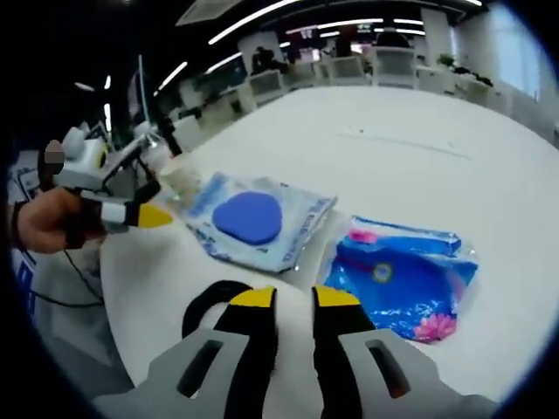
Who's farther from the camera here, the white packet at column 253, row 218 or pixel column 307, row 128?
pixel column 307, row 128
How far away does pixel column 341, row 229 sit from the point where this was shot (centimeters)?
around 19.4 cm
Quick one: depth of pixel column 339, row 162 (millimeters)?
around 284 mm
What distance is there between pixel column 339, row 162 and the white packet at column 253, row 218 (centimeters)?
around 16.1 cm
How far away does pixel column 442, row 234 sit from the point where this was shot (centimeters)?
around 14.3 cm
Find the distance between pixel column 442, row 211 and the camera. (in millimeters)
around 164 mm
